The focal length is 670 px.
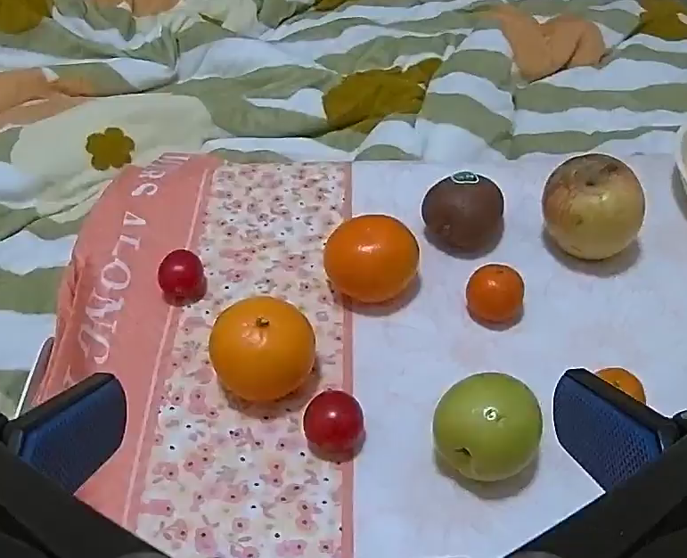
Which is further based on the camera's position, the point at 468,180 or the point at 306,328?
the point at 468,180

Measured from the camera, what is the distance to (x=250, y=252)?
1.509 feet

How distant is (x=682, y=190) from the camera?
49.7cm

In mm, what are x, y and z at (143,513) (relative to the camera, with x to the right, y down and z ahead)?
(-103, 123, 320)

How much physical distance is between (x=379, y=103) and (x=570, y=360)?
1.992ft

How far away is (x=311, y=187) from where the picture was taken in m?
0.510

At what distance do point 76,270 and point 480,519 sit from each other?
0.982 ft

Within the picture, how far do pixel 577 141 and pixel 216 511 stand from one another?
742 millimetres

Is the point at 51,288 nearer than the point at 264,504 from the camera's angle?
No

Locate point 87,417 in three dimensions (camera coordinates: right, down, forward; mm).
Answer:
(-50, 28, 123)

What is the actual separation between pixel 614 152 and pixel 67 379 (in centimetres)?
72.0

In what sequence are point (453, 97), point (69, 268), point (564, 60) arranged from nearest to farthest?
point (69, 268)
point (453, 97)
point (564, 60)

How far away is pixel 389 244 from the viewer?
0.405 metres

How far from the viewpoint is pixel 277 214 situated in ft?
1.598

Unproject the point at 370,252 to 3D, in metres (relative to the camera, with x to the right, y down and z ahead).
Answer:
(0.016, -0.016, 0.402)

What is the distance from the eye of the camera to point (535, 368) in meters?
0.382

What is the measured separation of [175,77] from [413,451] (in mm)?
871

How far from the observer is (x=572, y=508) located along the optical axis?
31.6cm

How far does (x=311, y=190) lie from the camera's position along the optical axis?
507 mm

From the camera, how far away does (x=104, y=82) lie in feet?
3.197

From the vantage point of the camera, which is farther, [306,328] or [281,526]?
[306,328]

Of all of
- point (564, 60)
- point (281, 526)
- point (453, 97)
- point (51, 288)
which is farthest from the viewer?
point (564, 60)
